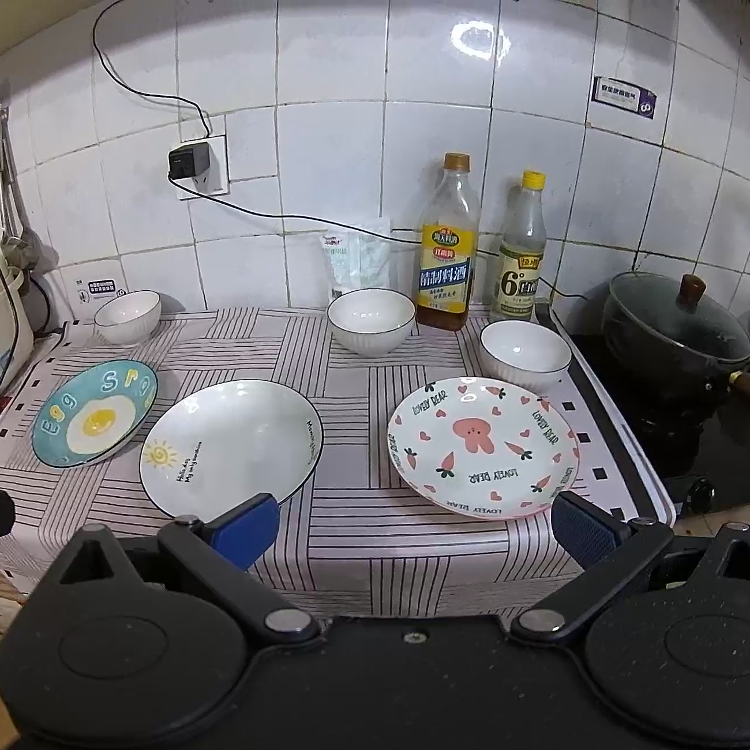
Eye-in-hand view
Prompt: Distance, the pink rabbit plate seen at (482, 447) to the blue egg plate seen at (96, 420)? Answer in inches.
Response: 19.4 inches.

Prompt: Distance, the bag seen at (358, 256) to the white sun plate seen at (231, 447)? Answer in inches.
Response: 13.1 inches.

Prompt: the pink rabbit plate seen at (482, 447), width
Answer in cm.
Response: 19.9 centimeters.

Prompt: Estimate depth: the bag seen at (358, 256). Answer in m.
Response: 0.602 meters.

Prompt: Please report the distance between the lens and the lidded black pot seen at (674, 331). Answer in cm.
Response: 50.6 centimeters.

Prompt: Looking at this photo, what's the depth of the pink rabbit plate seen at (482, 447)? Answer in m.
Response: 0.460 meters.

